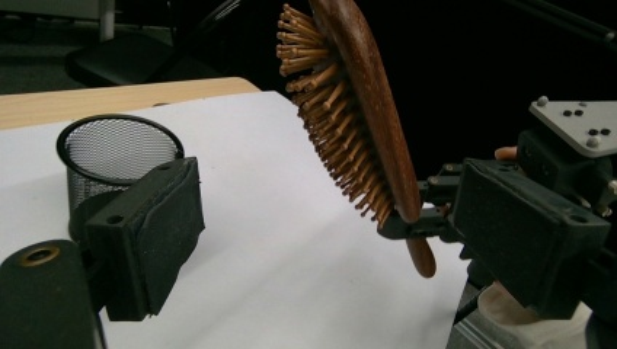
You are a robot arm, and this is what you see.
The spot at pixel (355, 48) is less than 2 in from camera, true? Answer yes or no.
No
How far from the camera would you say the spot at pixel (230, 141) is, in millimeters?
485 mm
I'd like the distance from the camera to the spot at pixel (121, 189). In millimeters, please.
232 mm
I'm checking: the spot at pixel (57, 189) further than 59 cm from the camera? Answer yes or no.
No
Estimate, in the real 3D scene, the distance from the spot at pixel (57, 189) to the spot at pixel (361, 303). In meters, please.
0.337 m
